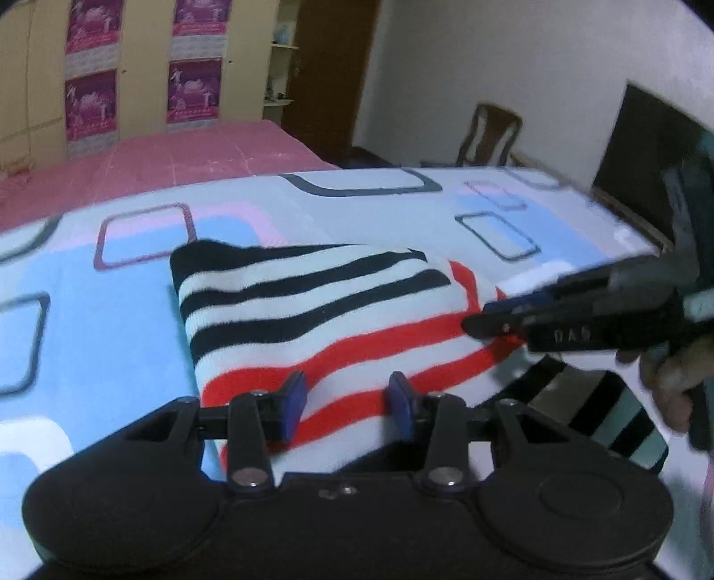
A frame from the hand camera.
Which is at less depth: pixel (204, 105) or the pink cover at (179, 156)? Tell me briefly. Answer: Should be the pink cover at (179, 156).
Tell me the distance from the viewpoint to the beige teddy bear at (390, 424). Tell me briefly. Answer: I can't spot any beige teddy bear.
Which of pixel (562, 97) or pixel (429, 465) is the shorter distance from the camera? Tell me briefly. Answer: Pixel (429, 465) is closer to the camera.
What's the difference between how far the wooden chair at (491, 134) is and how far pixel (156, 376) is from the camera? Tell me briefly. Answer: Depth difference is 1.80 m.
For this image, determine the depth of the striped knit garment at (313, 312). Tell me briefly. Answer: Its depth is about 0.20 m.
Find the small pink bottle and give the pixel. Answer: The camera can't see the small pink bottle from here.
